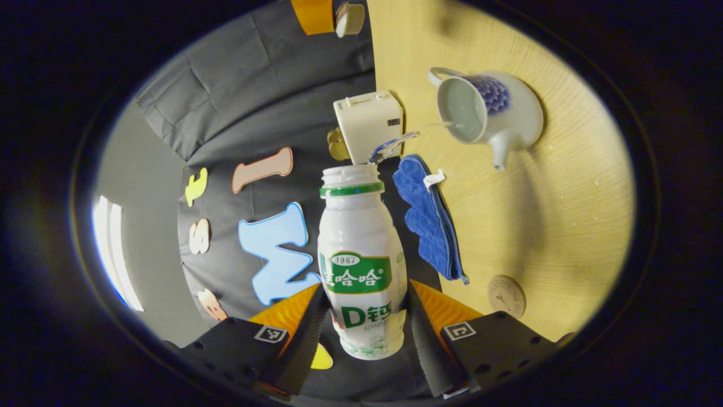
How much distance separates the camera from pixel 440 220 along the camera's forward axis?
330mm

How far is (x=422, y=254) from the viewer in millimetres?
477

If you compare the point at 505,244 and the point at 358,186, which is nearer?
the point at 358,186

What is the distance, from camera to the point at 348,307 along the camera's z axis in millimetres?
91

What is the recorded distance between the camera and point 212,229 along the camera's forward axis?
0.57 m

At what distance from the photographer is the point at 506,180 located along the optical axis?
16.5 centimetres

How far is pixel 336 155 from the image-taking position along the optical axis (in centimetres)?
52.4

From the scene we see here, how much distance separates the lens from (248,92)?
54.1cm

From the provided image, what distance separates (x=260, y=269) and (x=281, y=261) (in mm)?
95

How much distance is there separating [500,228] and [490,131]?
0.17 meters

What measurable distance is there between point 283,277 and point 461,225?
0.53 m

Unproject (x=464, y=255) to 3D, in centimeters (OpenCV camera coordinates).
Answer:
(20.8, 11.2, 31.1)

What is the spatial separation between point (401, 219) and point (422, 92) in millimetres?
389

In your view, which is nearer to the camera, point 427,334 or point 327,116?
point 427,334

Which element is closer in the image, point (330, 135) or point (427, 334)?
point (427, 334)

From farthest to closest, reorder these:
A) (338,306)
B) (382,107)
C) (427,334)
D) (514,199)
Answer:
(382,107) > (514,199) > (338,306) > (427,334)

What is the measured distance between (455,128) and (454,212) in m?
0.23

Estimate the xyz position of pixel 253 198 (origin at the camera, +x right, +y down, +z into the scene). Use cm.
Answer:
(-40.0, -3.5, 58.7)

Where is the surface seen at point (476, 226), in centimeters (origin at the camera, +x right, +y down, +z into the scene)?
(19.2, 3.9, 25.7)

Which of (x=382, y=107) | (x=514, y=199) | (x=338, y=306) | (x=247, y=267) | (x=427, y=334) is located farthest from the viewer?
(x=247, y=267)

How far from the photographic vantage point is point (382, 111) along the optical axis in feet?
1.27

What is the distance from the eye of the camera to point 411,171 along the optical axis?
1.352 feet

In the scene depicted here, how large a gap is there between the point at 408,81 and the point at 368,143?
8.91 inches
